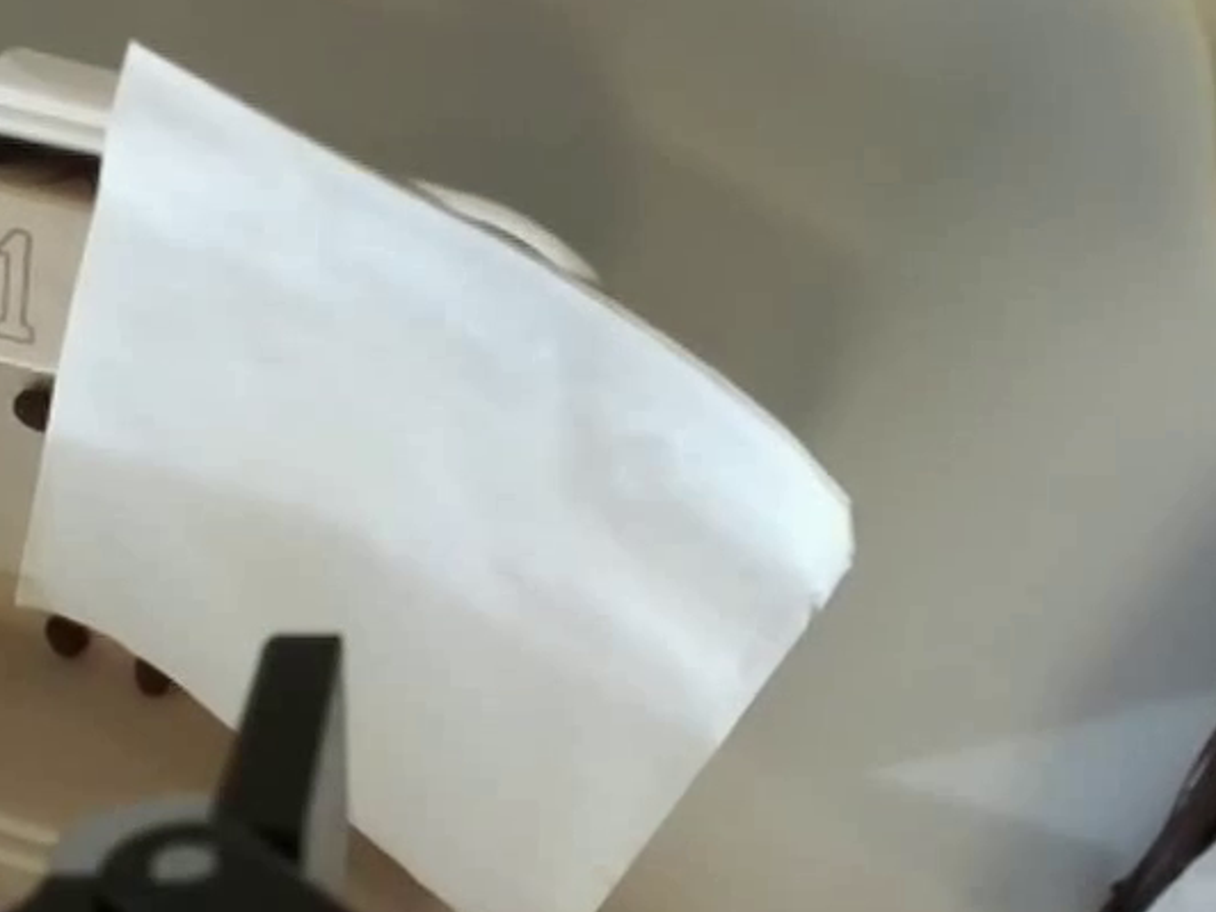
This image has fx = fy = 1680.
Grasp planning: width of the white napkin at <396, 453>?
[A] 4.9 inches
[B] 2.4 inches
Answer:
A
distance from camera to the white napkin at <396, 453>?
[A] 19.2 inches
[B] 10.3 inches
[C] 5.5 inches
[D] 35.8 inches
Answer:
B
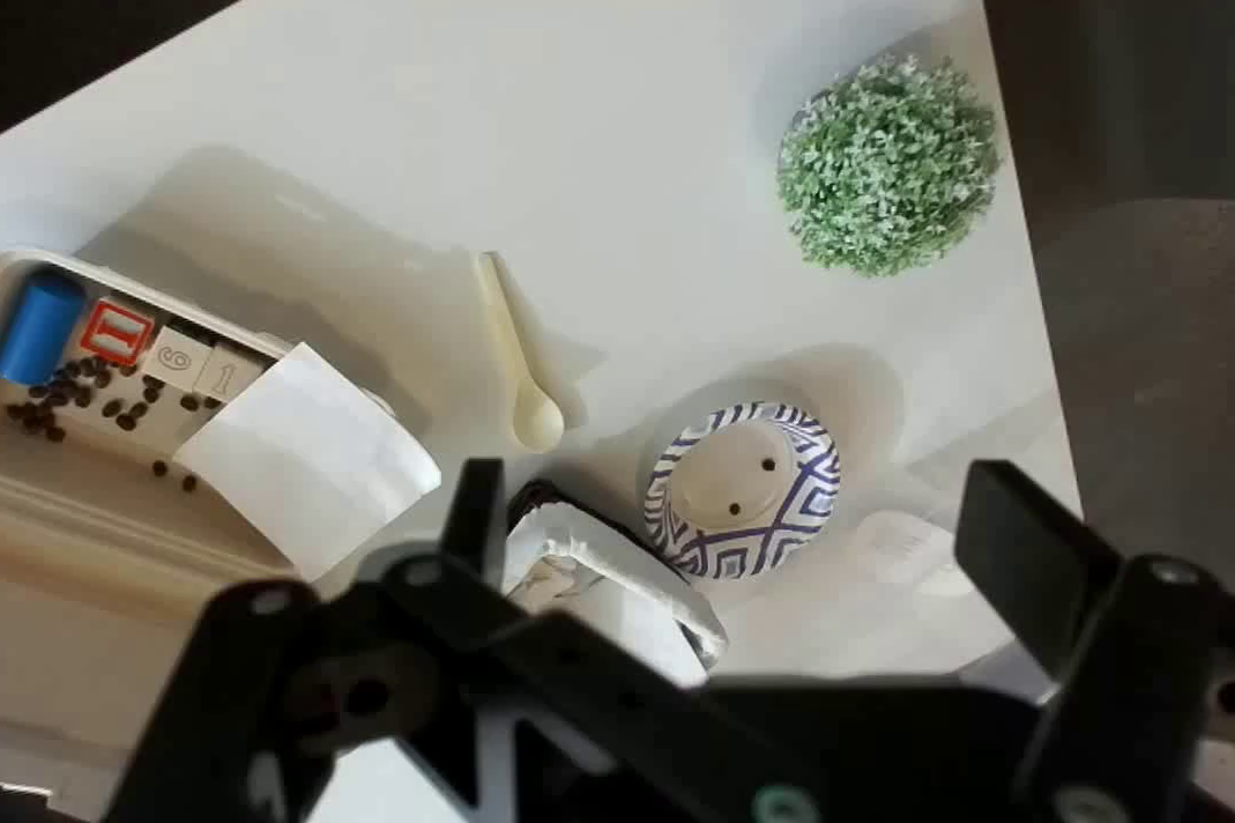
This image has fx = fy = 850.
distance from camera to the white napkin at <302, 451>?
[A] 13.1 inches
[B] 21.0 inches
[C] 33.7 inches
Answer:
B
